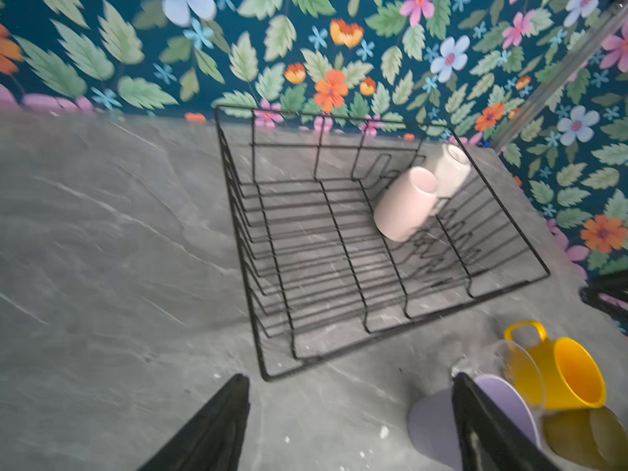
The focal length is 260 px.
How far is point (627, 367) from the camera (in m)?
0.539
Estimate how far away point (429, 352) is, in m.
0.407
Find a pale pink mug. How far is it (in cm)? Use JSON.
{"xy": [408, 201], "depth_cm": 39.9}
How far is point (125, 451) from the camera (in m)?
0.249
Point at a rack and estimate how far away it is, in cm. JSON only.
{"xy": [340, 288], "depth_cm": 40.9}
